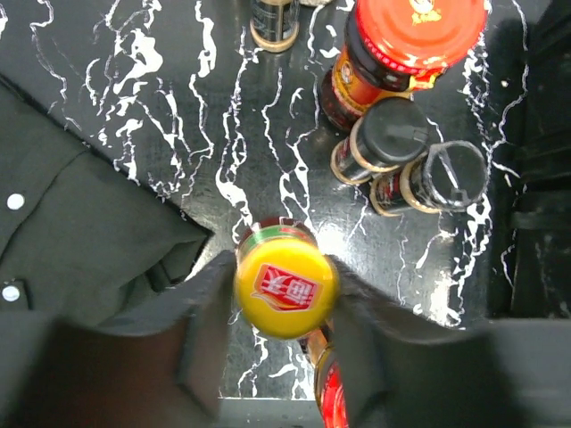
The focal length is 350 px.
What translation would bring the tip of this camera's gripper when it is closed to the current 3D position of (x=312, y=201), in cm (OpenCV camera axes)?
(2.4, -3.3, 15.3)

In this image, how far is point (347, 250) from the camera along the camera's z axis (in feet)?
0.994

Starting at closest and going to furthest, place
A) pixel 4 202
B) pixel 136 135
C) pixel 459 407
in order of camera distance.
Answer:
pixel 459 407 → pixel 4 202 → pixel 136 135

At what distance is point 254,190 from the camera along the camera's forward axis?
300 mm

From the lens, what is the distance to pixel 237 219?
0.298 meters

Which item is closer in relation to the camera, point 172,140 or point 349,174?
point 349,174

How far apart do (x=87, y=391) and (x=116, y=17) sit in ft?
1.121

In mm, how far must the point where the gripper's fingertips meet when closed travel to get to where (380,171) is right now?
112

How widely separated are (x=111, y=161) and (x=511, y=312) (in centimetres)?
37.0

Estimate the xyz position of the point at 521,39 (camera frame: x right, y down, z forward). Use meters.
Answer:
(0.217, -0.165, 0.319)

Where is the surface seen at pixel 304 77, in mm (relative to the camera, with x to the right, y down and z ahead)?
(16, -124, 305)

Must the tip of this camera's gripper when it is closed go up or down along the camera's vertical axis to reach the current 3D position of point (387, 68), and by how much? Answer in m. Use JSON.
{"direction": "up", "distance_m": 0.097}

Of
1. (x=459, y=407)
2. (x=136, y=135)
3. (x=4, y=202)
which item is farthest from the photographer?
(x=136, y=135)

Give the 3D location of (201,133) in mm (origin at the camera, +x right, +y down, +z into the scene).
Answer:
(-74, -72, 299)

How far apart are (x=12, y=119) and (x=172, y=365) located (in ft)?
0.946

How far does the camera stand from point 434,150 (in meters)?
0.201

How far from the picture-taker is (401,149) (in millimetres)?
200

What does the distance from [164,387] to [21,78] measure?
0.338m

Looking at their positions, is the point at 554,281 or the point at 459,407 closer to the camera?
the point at 459,407

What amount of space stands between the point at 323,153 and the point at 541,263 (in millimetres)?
197

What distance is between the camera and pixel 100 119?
0.964 feet

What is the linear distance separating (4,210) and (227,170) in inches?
6.56

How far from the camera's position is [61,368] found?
39mm

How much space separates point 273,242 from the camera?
108 mm

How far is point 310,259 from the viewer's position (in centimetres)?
10.8

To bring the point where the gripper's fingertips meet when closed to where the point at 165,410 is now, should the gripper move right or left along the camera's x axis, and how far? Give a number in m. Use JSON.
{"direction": "left", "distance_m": 0.023}
